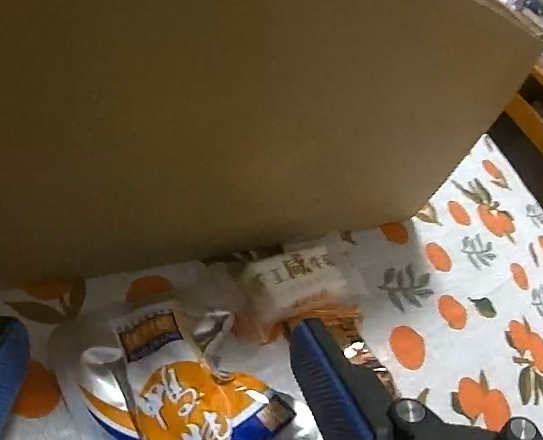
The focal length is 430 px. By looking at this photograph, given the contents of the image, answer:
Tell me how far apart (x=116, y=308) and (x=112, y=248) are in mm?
23

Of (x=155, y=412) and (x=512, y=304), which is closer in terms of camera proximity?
(x=155, y=412)

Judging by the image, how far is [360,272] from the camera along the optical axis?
0.192 metres

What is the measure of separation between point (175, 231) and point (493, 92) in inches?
5.34

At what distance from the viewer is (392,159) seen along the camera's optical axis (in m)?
0.159

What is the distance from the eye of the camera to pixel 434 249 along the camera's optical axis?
0.226 m

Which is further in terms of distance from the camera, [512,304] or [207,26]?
[512,304]

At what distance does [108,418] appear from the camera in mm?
109

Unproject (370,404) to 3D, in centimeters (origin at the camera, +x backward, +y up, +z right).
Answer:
(-7.9, -3.6, 2.1)

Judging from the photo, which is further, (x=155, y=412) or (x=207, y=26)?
(x=155, y=412)

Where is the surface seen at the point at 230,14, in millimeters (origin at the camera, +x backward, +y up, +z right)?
(-74, 39, -6)

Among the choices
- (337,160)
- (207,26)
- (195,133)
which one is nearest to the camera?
(207,26)

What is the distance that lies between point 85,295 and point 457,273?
0.620 ft

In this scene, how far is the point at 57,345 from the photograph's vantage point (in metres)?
0.118

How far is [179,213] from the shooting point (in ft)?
0.415

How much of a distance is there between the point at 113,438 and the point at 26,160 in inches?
3.28

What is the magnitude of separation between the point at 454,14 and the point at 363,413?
0.101m

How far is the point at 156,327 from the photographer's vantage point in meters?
0.126

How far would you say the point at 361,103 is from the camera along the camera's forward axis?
0.119 meters

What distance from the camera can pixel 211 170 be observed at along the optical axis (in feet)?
0.377

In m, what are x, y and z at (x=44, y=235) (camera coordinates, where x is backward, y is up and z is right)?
(-0.106, -0.005, -0.062)

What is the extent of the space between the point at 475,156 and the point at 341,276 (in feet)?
0.743

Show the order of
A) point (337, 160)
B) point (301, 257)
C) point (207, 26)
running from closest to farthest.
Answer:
point (207, 26)
point (337, 160)
point (301, 257)
